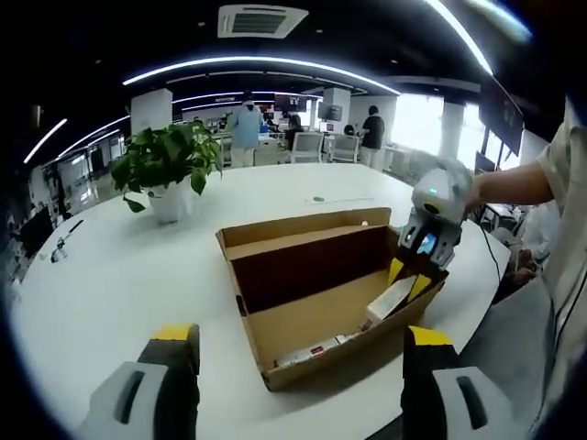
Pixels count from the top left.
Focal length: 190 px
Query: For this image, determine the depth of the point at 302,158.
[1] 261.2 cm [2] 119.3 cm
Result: 1
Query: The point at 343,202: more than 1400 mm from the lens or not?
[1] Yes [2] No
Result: 2
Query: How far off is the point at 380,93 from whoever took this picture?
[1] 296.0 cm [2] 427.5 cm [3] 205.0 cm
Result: 2
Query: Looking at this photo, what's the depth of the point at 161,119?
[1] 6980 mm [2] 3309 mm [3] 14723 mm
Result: 2
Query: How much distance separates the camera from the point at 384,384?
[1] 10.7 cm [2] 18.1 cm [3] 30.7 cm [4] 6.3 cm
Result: 2
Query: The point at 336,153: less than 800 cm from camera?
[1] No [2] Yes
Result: 2
